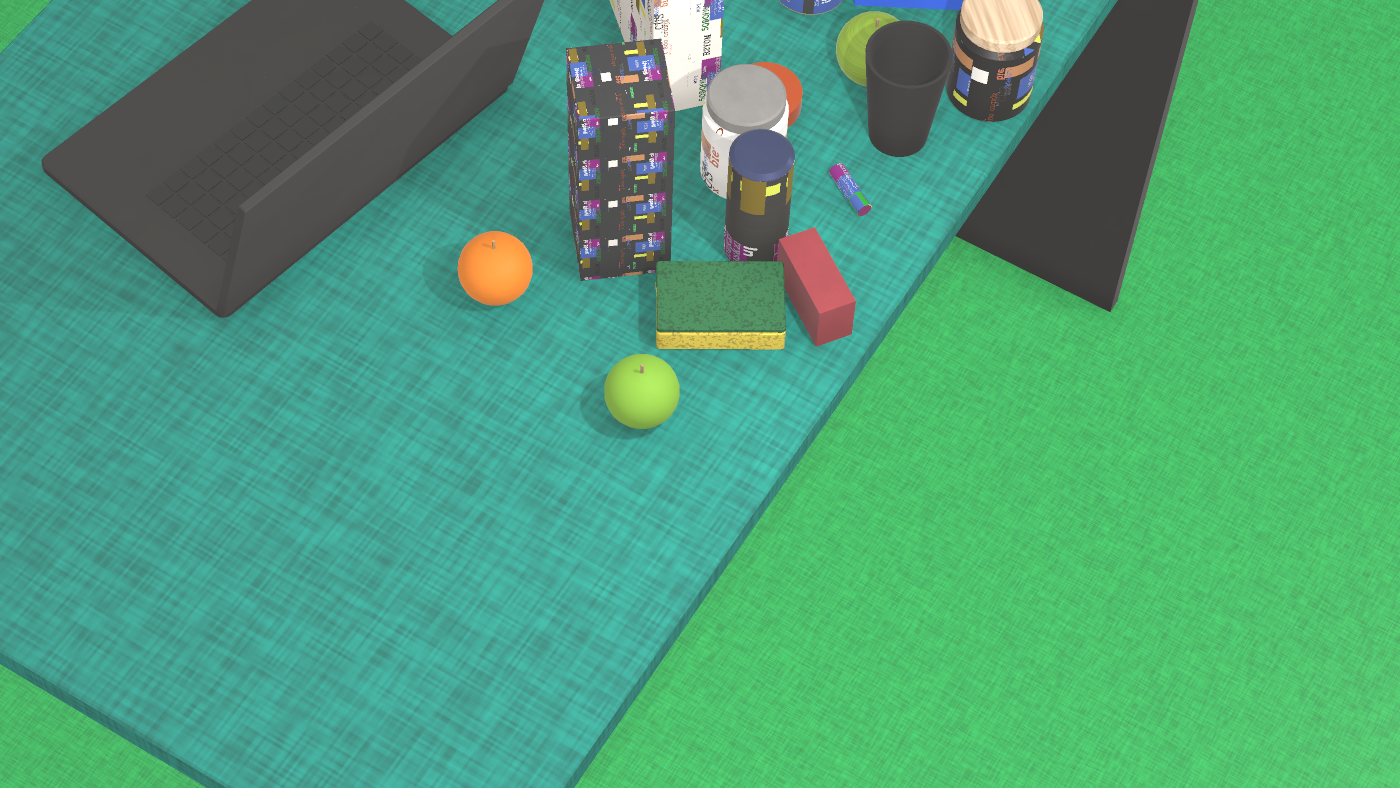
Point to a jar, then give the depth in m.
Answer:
(737, 114), 2.290 m

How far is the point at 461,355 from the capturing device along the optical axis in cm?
228.4

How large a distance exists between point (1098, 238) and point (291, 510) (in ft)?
4.288

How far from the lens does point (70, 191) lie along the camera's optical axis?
235.4 centimetres

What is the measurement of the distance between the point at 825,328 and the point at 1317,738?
1018 millimetres

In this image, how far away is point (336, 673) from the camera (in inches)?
83.66

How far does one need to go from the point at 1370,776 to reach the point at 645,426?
45.12 inches

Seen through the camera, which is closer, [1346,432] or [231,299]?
[231,299]

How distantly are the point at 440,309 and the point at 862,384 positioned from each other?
102.0cm

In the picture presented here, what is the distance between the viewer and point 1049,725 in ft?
9.882

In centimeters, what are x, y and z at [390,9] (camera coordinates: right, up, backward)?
(-27.4, 34.0, -246.5)

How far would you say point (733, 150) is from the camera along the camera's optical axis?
223.8 cm

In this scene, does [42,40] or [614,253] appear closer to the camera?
[614,253]

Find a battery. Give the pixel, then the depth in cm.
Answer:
[850,189], 236.9 cm

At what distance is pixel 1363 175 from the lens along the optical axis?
3427 mm

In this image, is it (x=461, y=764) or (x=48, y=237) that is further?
(x=48, y=237)

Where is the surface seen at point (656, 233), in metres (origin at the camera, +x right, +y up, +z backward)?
(-0.036, 0.132, -2.286)

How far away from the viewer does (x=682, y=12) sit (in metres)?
2.317

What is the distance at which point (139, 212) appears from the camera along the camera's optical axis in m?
2.339
